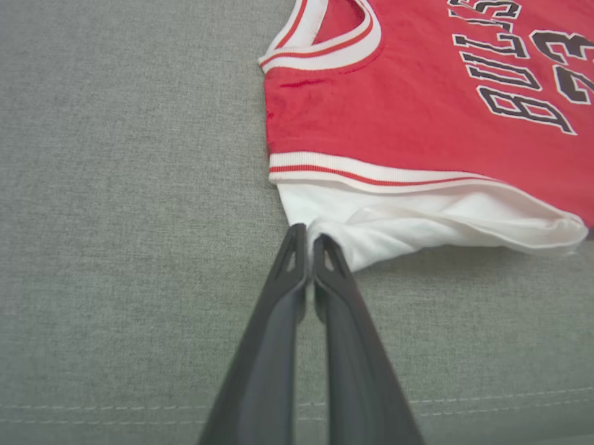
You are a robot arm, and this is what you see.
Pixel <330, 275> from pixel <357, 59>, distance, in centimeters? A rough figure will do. 17 centimeters
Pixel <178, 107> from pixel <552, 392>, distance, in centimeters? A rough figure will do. 25 centimeters
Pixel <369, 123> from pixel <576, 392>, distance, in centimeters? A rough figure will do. 18 centimeters
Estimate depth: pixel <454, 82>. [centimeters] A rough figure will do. 21 centimeters
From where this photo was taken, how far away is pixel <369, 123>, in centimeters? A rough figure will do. 18 centimeters
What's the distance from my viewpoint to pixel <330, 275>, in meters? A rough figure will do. 0.08 meters
